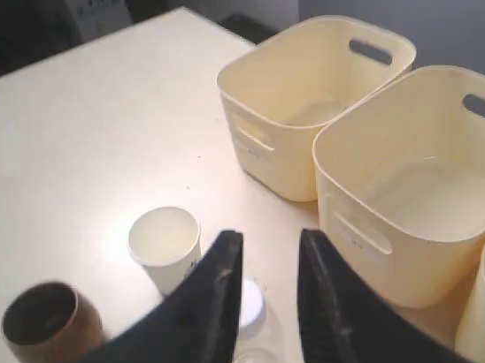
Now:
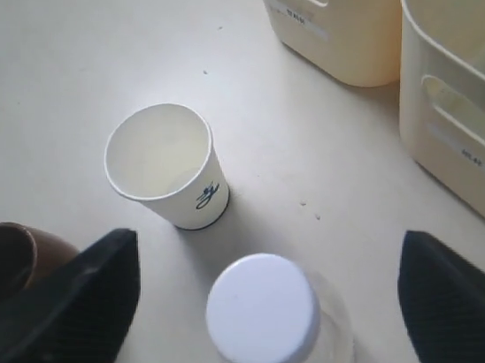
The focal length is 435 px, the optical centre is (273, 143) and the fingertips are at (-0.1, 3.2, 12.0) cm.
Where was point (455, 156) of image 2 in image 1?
[348, 244]
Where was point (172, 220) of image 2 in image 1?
[161, 288]
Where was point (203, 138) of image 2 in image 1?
[193, 230]
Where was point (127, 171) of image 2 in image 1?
[141, 247]
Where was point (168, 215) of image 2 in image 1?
[160, 283]
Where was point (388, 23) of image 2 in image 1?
[309, 163]
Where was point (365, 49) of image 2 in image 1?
[297, 177]
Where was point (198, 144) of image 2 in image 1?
[189, 233]
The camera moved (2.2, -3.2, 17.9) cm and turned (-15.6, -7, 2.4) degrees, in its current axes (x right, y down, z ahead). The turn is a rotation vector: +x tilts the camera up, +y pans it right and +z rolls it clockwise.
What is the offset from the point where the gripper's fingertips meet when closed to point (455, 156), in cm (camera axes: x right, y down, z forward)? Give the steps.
In image 1: (348, 244)
Lens distortion: small
Corrected for the turn = (348, 244) rotated by (15.6, 7, -2.4) degrees = (404, 120)
Parallax in x = 404 − 455 = -51 px
Pixels from centre = 404 − 273 = 131 px
Depth = (focal length × move right − pixels from centre × move ahead) ÷ parallax = (435 × 2.2 − 131 × 17.9) ÷ (-51) = (957 − 2344.9) ÷ (-51) = -1387.9 ÷ (-51) = 27.2 cm
Right of the camera = (x − centre x) × depth ÷ focal length = (455 − 273) × 27.2 ÷ 435 = 11.4 cm
Down from the camera = (y − centre y) × depth ÷ focal length = (156 − 143) × 27.2 ÷ 435 = 0.8 cm
From the fingertips = (right, down, depth) − fingertips = (11.4, 0.8, 27.2) − (-0.1, 3.2, 12.0) = (11.5, -2.4, 15.2) cm
Between the fingers? no
